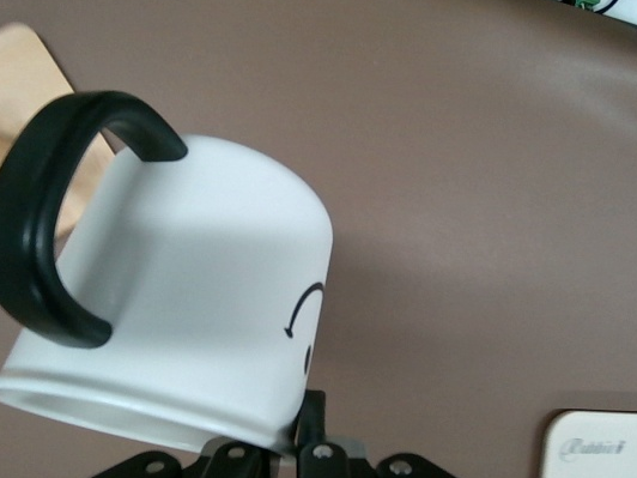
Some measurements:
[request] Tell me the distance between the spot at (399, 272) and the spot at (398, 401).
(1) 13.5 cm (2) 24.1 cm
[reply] 1
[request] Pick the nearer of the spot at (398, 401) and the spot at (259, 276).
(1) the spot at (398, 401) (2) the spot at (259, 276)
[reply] 2
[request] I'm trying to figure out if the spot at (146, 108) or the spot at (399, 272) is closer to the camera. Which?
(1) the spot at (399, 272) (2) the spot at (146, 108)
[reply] 2
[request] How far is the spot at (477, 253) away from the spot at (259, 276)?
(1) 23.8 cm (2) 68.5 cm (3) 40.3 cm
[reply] 3
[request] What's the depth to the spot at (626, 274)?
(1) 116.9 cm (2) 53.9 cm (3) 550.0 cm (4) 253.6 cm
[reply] 2
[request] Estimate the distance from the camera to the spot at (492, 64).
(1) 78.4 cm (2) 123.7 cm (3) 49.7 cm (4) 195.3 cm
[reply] 3
